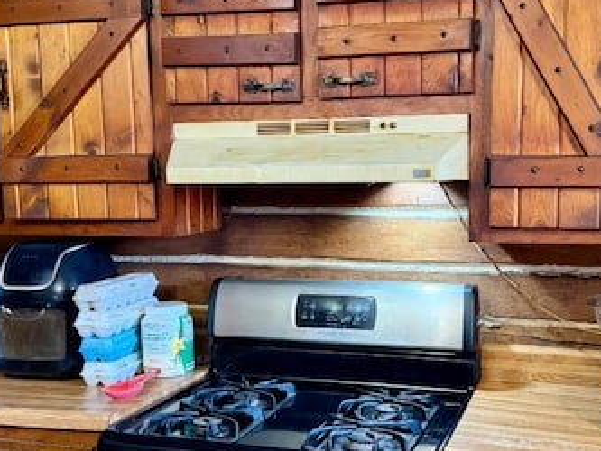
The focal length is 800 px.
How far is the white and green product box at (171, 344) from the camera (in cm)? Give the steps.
Opposite edges: (167, 301), (167, 378)
Actual size ≈ 22.4 cm
Size in the image = 378 − 301 = 77 px
Depth = focal length × actual size ÷ size in the image = 800 × 22.4 ÷ 77 = 232.7 cm
